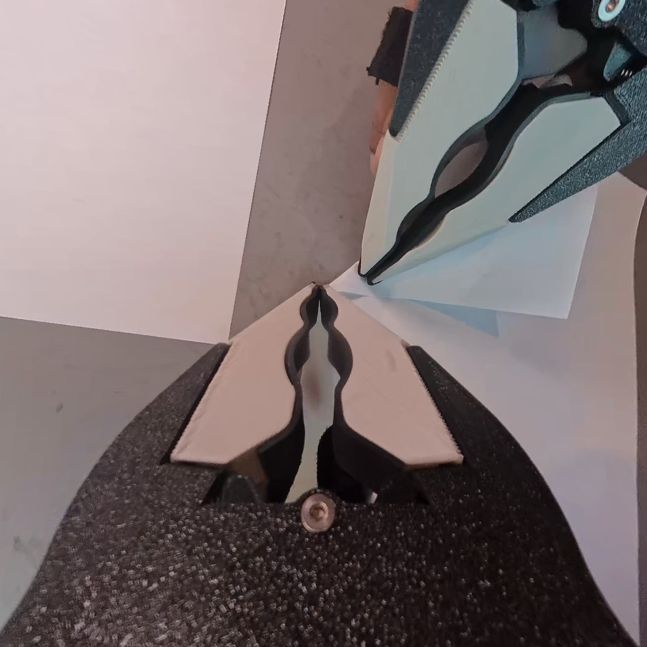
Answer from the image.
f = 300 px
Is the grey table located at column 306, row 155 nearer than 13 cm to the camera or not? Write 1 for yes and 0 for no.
0
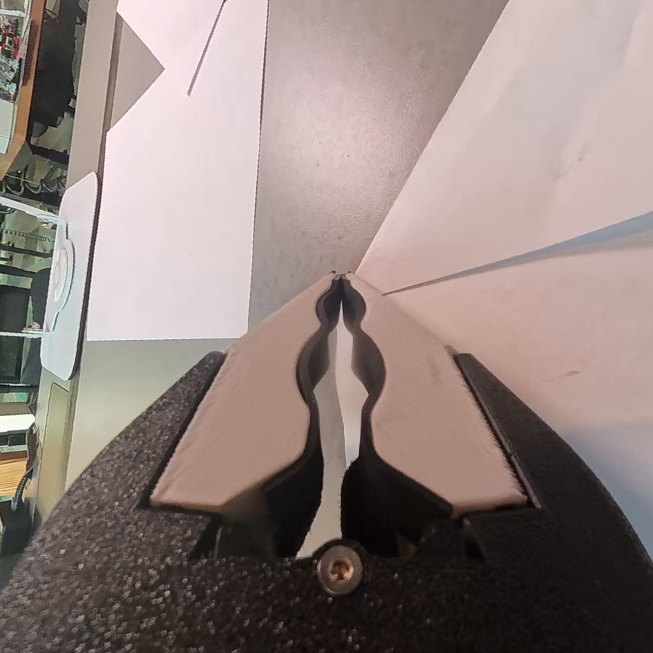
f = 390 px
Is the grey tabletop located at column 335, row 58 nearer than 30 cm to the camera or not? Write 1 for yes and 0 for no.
1
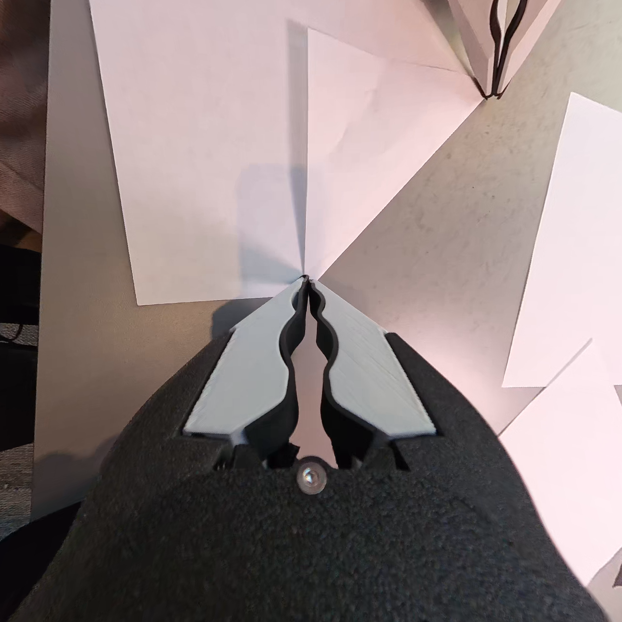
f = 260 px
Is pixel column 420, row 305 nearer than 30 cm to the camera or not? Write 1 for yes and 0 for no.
1
